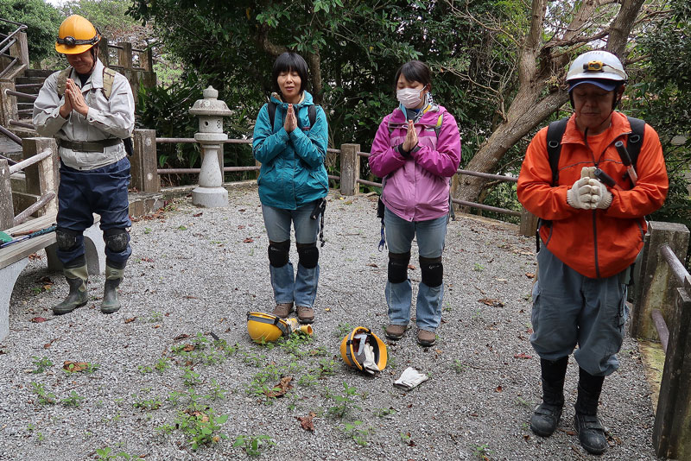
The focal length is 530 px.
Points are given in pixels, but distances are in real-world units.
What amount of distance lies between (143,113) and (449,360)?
779 cm

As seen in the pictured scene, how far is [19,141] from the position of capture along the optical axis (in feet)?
22.9

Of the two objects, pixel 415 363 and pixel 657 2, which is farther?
pixel 657 2

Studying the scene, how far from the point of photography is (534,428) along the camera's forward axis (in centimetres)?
270

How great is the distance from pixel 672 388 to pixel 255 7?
7998mm

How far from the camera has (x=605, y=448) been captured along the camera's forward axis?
259 centimetres

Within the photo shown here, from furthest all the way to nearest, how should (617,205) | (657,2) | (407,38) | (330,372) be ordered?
1. (407,38)
2. (657,2)
3. (330,372)
4. (617,205)

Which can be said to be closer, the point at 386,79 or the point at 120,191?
the point at 120,191

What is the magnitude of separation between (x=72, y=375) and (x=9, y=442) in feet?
2.09

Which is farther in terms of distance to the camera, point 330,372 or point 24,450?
point 330,372

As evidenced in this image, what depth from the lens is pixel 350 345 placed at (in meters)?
3.23

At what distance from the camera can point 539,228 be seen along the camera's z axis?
2.60m

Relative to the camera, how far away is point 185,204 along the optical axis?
798 centimetres

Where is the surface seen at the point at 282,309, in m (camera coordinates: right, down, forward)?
(-0.46, 0.57, 3.88)

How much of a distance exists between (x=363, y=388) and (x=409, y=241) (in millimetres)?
1007

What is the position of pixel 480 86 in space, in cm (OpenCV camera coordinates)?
(269, -287, 1063)

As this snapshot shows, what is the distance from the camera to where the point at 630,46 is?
8555 mm

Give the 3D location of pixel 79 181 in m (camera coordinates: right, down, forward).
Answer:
(-1.82, -0.34, 3.66)

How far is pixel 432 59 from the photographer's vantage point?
32.4 feet

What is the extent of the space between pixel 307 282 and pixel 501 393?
1.52m

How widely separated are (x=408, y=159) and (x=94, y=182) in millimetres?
2148

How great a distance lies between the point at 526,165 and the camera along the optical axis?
8.29 feet

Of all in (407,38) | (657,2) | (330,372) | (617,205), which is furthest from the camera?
(407,38)
